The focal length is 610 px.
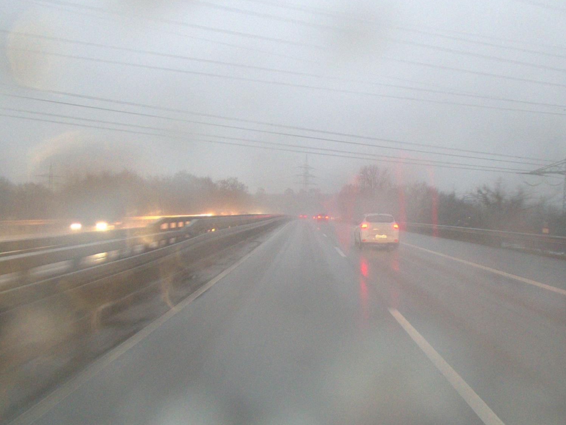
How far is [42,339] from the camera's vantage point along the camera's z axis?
6927 millimetres

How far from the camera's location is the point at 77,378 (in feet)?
18.6

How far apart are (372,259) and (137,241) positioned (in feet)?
37.4

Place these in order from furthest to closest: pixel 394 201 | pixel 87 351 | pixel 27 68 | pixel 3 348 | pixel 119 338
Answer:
pixel 394 201
pixel 119 338
pixel 87 351
pixel 3 348
pixel 27 68

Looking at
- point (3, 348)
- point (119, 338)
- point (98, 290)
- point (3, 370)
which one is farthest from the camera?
point (98, 290)

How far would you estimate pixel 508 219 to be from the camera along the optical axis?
37.3 metres

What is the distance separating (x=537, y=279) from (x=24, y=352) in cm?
1138

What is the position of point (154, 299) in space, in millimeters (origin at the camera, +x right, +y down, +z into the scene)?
(-2203, 1435, 10692)

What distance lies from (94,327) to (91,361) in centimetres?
211

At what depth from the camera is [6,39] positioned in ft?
16.0

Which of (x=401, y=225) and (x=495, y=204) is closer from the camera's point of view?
(x=401, y=225)

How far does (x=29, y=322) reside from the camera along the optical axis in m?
7.39

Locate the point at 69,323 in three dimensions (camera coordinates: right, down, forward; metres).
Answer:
(-2.70, 1.33, 7.92)

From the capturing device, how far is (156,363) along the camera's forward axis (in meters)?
6.24

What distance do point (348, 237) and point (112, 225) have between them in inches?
547

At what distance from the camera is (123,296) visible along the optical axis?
10.1m

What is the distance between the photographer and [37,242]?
1013 centimetres

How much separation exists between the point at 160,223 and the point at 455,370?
14.1 meters

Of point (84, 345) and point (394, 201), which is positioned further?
point (394, 201)

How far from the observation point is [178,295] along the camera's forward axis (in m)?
11.6

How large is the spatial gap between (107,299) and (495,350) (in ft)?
19.4

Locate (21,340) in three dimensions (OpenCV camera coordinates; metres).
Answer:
(-2.77, 1.30, 6.67)

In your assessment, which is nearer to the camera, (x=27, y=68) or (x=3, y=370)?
(x=27, y=68)
